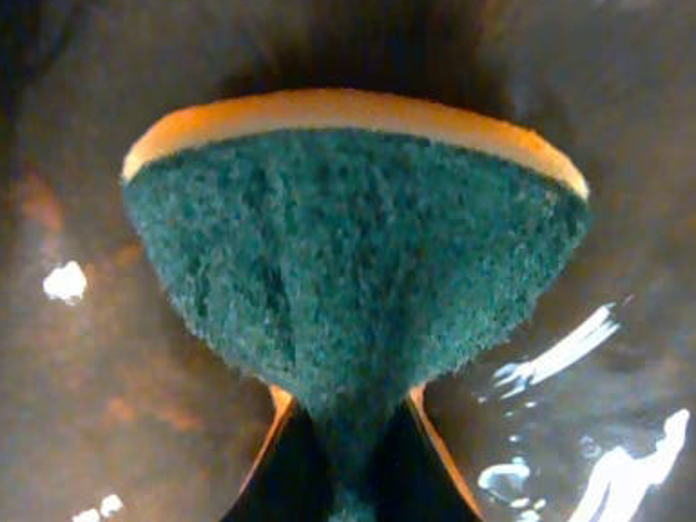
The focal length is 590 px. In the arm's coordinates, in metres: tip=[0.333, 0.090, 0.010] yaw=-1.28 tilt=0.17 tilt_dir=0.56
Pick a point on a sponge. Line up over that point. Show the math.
Sponge: at (361, 222)
Going straight down, the gripper lands at: (352, 407)
Offset right in the picture ≈ 0.002 m
Offset up in the picture ≈ 0.035 m
Picture right, in the arm's axes = (cos(yaw), sin(yaw)) = (cos(-1.28), sin(-1.28)) = (0.287, -0.958)
Picture up, in the arm's axes = (-sin(yaw), cos(yaw)) = (0.958, 0.287)
Move = offset right * picture right + offset up * picture up = 0.002 * (0.287, -0.958) + 0.035 * (0.958, 0.287) = (0.034, 0.008) m
New position = tip + move = (0.333, 0.090) + (0.034, 0.008) = (0.367, 0.098) m
Distance to move = sqrt(0.034^2 + 0.008^2) = 0.035 m
Lined up to begin with (within 0.02 m)? 0.035 >= 0.02, so no
